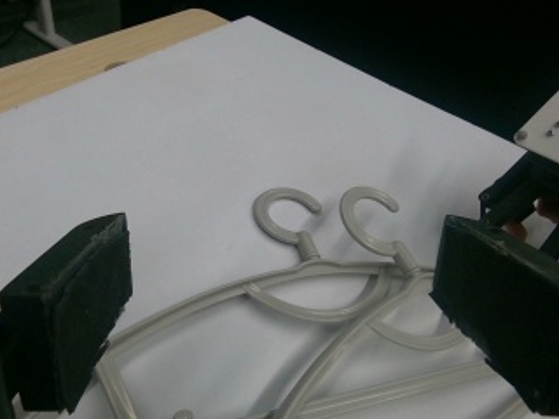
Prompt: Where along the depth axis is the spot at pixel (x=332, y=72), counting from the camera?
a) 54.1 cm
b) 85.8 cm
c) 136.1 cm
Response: a

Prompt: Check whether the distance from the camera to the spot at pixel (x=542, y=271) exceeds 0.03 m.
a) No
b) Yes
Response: b

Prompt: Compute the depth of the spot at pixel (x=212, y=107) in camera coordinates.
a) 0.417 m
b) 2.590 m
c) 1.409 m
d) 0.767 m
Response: a

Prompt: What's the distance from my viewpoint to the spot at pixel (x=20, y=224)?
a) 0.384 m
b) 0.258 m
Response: b

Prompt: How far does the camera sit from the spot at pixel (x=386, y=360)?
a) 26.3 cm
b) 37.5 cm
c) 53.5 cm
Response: a

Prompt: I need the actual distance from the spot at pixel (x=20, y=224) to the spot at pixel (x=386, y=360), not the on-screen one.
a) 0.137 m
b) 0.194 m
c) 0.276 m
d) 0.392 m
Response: c

